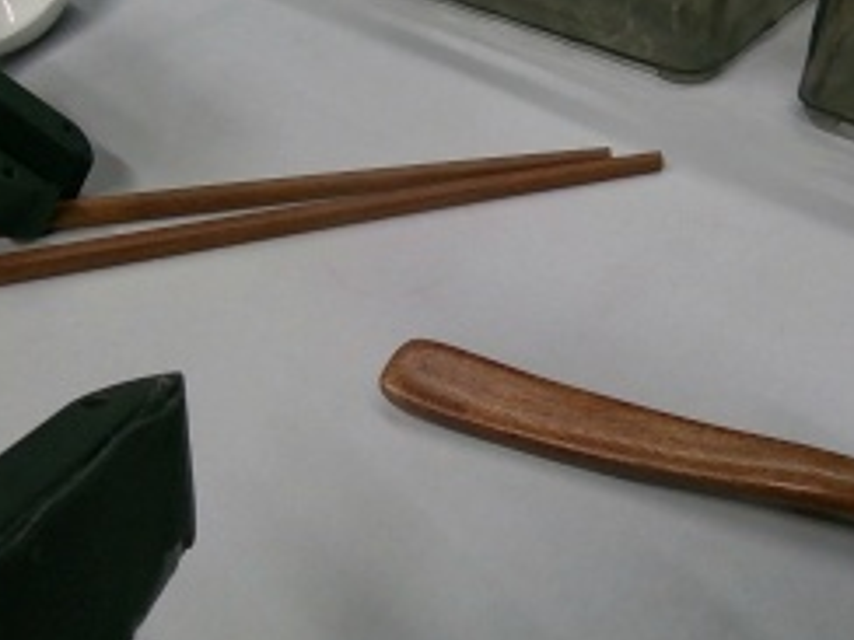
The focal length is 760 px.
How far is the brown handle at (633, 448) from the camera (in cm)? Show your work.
True span ≈ 1.2 cm
Edges: (626, 474), (644, 410)
Span in the image = sqrt((644 - 626)^2 + (474 - 410)^2) = 66 px
Distance from the camera = focal length * true span / span in the image = 760 * 1.2 / 66 = 13.8 cm
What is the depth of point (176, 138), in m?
0.238
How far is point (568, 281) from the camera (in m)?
0.173
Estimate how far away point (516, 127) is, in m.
0.214
